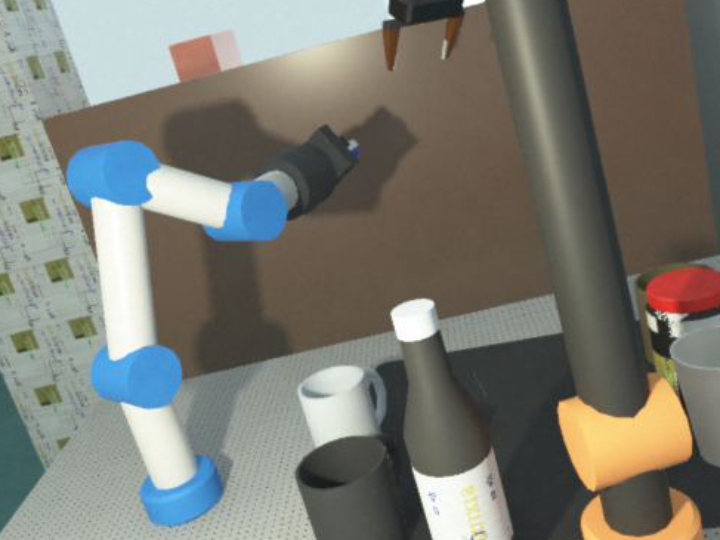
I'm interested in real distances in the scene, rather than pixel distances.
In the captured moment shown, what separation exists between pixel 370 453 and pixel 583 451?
215mm

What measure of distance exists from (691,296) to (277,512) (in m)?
0.436

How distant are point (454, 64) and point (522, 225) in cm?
27.0

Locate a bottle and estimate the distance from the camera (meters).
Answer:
(454, 468), 0.554 meters

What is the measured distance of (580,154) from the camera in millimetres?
498

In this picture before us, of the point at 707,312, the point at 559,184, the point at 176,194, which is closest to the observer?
the point at 559,184

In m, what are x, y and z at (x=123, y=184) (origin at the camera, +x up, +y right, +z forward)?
(0.079, -0.216, 0.747)

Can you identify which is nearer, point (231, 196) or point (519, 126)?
point (519, 126)

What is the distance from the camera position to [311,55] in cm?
117.9

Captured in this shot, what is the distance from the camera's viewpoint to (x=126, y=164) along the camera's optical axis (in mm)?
749

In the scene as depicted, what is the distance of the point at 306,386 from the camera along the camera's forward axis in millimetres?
809

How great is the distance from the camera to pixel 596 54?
3.798ft

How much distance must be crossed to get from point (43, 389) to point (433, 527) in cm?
172.3

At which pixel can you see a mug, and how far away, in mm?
(345,406), 765 mm

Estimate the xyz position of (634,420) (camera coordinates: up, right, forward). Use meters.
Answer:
(-0.101, 0.185, 0.535)

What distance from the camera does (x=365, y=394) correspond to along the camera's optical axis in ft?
2.569

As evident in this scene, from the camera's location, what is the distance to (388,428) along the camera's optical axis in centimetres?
87.4

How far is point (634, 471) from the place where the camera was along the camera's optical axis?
0.540 metres
